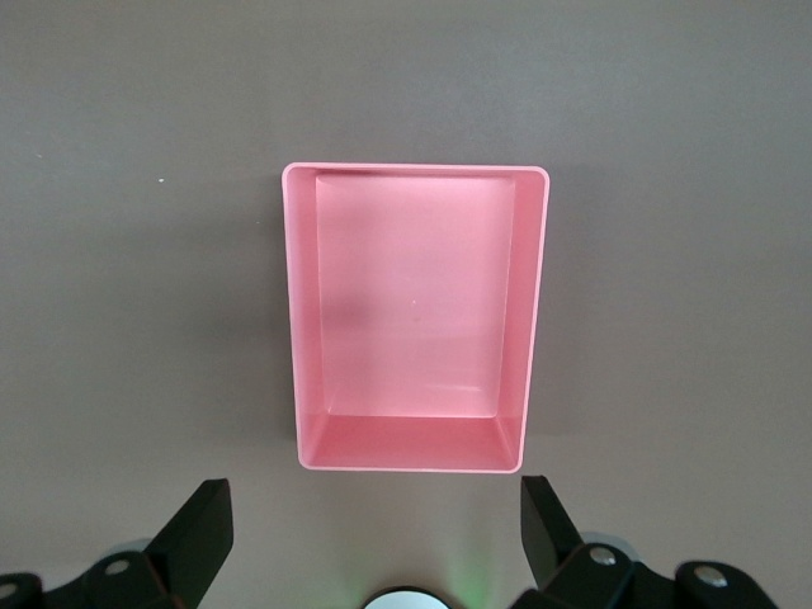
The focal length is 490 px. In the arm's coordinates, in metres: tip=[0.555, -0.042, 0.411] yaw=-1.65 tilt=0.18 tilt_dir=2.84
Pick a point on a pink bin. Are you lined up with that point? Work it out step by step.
Pink bin: pixel (415, 259)
Spot straight below the gripper: (409, 255)
Gap right in the image ≈ 0.006 m
Gap up in the image ≈ -0.006 m
Image right, in the arm's axes = (cos(yaw), sin(yaw)) = (cos(-1.65), sin(-1.65)) = (-0.079, -0.997)
Image up, in the arm's axes = (-sin(yaw), cos(yaw)) = (0.997, -0.079)
Move = gap right × image right + gap up × image up = 0.006 × (-0.079, -0.997) + (-0.006) × (0.997, -0.079) = (-0.006, -0.006) m
New position = tip + move = (0.555, -0.042) + (-0.006, -0.006) = (0.549, -0.048) m
Length of the move = √((-0.006)² + (-0.006)²) = 0.008 m
Lined up (within 0.02 m)? 0.008 < 0.02, so yes
